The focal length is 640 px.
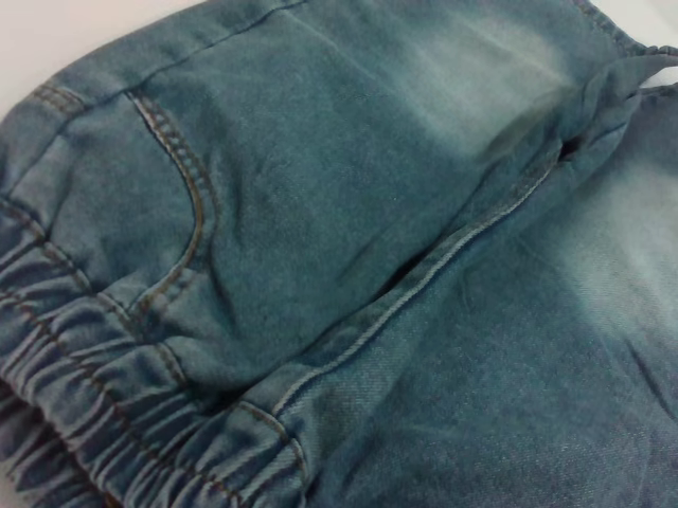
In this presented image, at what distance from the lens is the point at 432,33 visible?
406mm

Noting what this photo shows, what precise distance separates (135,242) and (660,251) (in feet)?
0.952

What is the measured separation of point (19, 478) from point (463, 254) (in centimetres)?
18.6

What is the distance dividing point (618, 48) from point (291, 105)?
29.7 cm

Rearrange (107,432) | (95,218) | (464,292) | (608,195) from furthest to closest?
(608,195) → (464,292) → (95,218) → (107,432)

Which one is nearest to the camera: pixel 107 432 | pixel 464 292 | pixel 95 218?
pixel 107 432

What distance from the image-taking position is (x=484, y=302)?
304 millimetres

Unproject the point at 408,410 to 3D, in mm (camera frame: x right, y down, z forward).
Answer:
(30, 62, 260)

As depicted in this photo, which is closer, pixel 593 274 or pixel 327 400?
pixel 327 400

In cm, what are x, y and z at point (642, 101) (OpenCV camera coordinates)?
(20.2, -10.1, 42.4)

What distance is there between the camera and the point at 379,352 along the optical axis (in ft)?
0.810

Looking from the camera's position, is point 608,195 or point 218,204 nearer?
point 218,204

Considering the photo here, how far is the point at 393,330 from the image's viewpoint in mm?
254

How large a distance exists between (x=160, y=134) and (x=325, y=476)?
158 millimetres

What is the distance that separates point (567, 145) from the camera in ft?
1.139

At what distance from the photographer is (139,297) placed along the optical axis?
0.232 meters

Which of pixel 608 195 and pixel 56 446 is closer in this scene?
pixel 56 446

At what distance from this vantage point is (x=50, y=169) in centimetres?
24.7

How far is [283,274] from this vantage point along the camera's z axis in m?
0.265

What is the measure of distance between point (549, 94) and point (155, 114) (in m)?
0.263

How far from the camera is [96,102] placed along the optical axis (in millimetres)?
273

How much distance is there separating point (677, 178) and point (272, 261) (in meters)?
0.290

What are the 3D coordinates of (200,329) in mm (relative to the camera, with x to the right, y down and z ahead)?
(-47, 26, 232)
